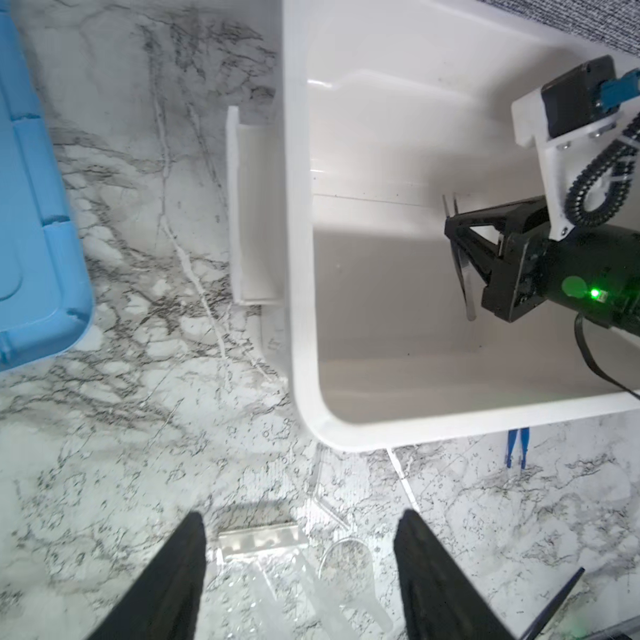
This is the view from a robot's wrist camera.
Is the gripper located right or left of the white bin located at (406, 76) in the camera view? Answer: left
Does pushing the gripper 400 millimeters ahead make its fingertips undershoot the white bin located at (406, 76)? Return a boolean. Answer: false
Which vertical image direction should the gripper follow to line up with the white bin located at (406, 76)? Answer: up
